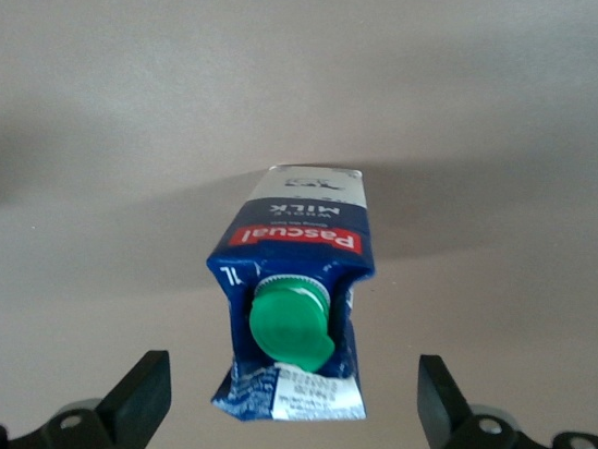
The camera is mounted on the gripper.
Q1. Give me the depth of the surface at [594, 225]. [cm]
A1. 33.6

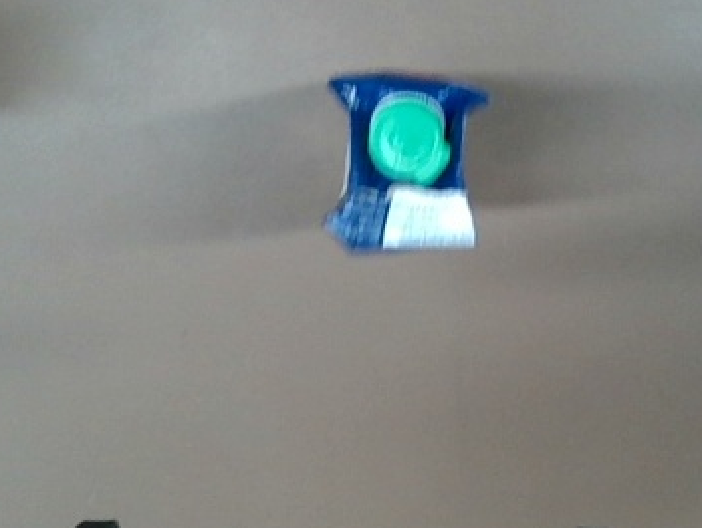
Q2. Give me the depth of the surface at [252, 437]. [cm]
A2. 56.2

